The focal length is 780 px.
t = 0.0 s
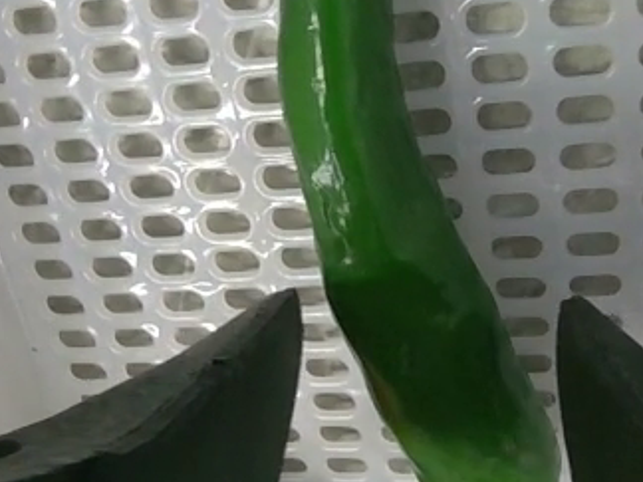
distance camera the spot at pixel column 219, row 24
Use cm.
16.0
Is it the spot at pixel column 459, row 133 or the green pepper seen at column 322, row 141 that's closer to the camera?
green pepper seen at column 322, row 141
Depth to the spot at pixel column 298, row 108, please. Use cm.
13.1
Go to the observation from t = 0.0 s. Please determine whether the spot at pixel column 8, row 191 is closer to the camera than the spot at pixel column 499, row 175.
No.
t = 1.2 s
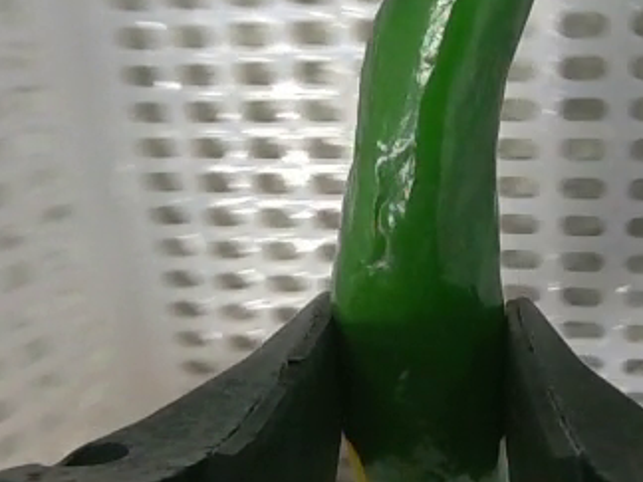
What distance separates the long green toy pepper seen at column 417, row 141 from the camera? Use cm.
10.9
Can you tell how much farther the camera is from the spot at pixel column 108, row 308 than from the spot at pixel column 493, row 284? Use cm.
10.5
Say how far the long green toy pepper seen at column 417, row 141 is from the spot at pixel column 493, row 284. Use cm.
2.8
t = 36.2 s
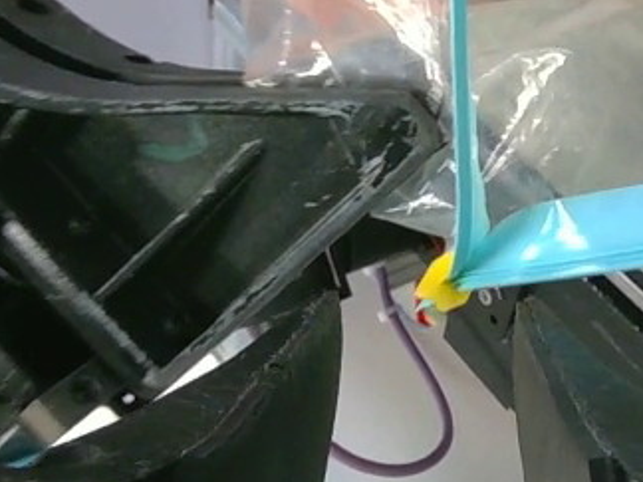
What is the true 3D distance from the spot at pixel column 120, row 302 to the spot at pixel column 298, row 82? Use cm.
6.0
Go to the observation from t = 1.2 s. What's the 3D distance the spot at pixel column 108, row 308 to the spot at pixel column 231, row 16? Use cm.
8.9
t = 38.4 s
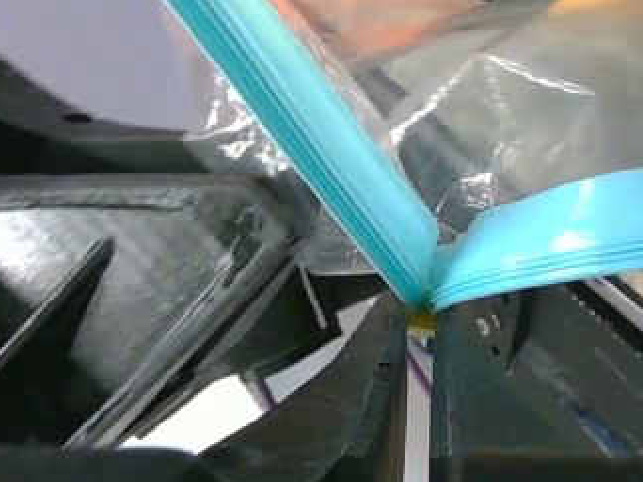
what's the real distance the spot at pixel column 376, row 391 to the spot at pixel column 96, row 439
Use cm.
6.9
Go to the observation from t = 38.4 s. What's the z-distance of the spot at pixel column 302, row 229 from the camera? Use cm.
15.5
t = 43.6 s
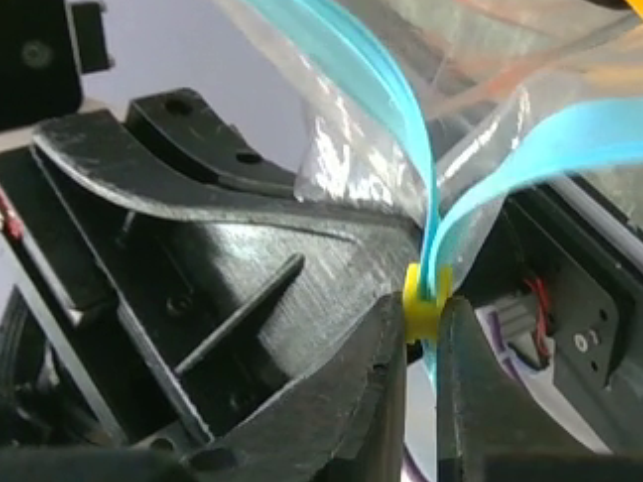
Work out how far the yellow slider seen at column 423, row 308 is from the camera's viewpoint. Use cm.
14.6
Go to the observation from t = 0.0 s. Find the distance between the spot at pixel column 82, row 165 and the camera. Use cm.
18.3
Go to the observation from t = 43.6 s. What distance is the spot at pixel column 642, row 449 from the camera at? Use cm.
39.4
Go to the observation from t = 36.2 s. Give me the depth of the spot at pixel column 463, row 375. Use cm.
49.7
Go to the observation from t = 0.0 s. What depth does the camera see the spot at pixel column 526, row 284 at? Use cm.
16.2
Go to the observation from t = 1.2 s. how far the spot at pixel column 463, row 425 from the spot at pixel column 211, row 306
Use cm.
11.6
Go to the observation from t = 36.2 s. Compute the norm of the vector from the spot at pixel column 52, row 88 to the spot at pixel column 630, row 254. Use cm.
12.2
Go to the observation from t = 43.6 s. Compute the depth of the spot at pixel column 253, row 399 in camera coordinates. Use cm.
19.1
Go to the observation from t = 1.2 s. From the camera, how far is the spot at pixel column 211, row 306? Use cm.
22.8
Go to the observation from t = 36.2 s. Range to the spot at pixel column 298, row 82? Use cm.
16.5
